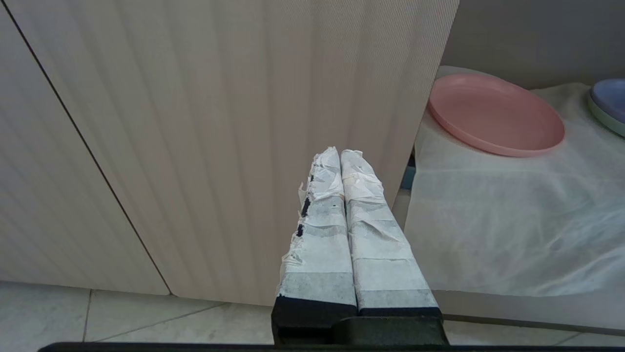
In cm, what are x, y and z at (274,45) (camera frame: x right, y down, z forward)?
(-3.6, -12.4, 29.5)

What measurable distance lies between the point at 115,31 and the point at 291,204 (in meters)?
0.277

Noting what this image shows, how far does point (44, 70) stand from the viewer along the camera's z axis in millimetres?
329

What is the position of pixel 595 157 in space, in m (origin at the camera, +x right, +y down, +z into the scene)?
(0.386, -0.029, 0.434)

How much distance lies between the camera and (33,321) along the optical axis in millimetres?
720

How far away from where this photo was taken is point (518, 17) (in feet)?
1.911

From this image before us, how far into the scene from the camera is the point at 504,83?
1.791 feet

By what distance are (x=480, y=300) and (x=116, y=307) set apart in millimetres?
811

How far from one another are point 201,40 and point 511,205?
443mm

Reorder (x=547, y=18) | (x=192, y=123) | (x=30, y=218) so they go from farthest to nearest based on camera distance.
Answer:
(x=547, y=18)
(x=30, y=218)
(x=192, y=123)

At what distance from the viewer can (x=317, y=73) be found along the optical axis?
1.022 ft

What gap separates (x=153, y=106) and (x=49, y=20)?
0.363 ft

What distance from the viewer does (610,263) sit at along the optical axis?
49.0cm

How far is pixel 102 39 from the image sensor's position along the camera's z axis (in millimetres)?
302

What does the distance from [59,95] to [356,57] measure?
0.323 metres

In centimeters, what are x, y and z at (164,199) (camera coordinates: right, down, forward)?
(-21.4, 2.9, 45.7)

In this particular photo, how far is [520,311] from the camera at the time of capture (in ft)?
2.211

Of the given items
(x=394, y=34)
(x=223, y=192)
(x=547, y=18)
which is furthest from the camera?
(x=547, y=18)

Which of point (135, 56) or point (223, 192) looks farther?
point (223, 192)

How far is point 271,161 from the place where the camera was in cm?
39.4

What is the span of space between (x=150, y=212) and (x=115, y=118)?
0.547 feet

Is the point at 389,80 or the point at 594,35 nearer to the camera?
the point at 389,80

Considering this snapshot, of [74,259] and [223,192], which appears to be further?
[74,259]
